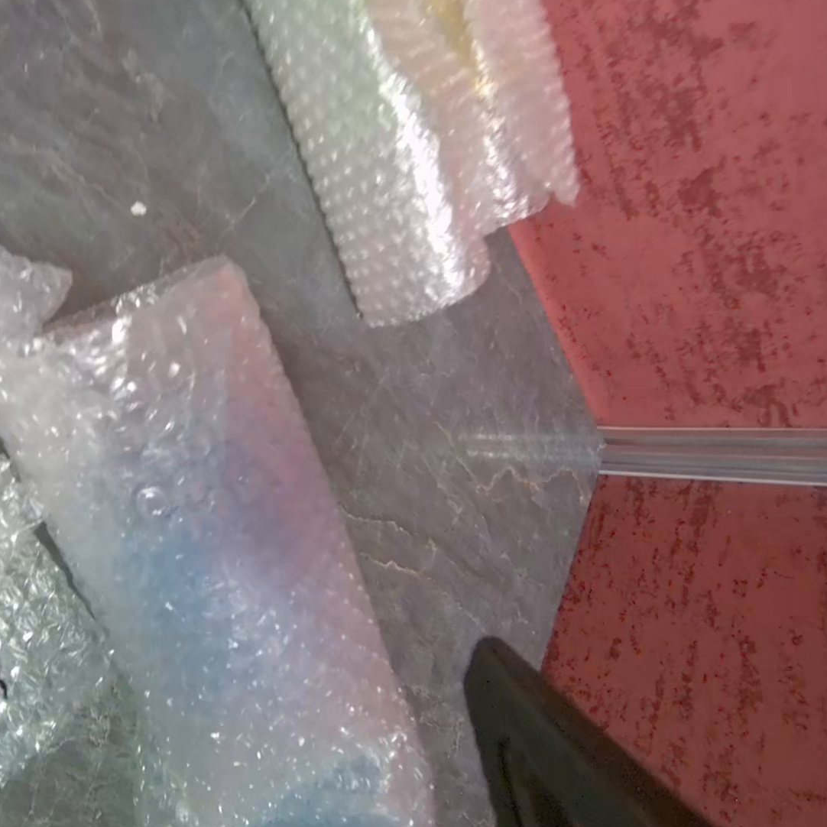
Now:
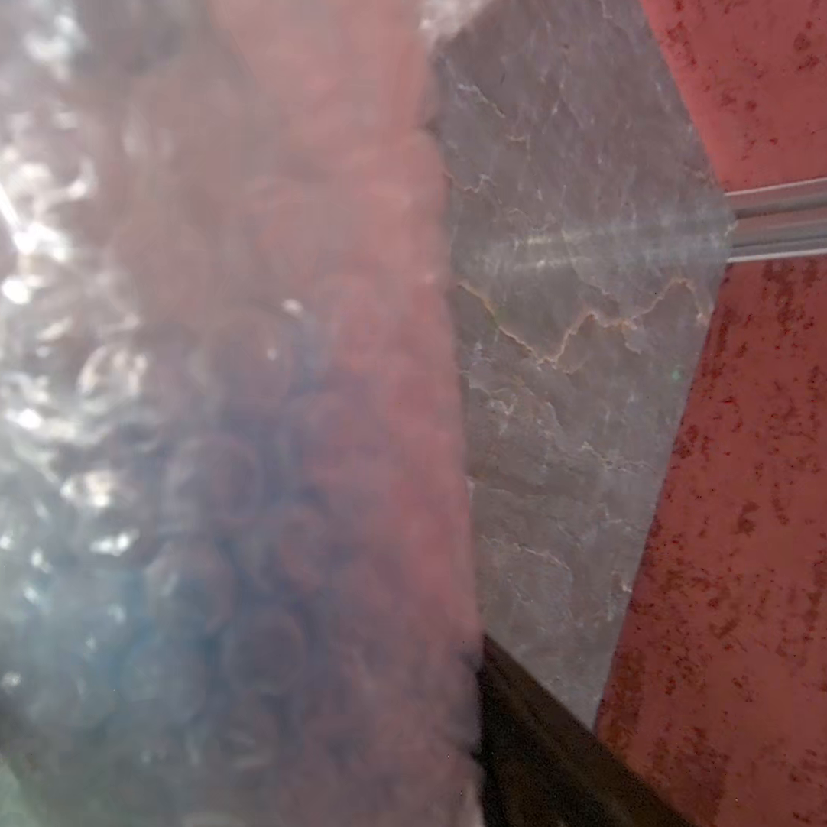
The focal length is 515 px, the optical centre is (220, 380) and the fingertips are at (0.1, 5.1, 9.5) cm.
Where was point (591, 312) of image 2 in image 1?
[510, 468]
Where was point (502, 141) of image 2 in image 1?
[462, 353]
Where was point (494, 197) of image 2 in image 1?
[456, 383]
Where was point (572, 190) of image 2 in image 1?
[500, 392]
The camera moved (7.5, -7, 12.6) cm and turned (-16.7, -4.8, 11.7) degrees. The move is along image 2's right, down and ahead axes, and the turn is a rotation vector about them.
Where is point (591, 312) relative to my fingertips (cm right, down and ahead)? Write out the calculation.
In image 1: (510, 468)
Lens distortion: small, but non-square pixels can throw off triangulation
Depth by eye ≈ 25.6 cm
Right of the camera ≈ 18.5 cm
Down from the camera ≈ -3.2 cm
From the fingertips = (right, down, depth) - fingertips = (18.5, -3.2, 25.6) - (0.1, 5.1, 9.5) = (18.4, -8.3, 16.1) cm
Between the fingers? no
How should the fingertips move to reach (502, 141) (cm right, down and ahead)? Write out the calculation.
In image 1: (462, 353)
Lens distortion: small, but non-square pixels can throw off triangulation
Depth by eye ≈ 21.1 cm
Right of the camera ≈ 11.6 cm
Down from the camera ≈ -9.2 cm
From the fingertips = (right, down, depth) - fingertips = (11.6, -9.2, 21.1) - (0.1, 5.1, 9.5) = (11.5, -14.3, 11.6) cm
Between the fingers? no
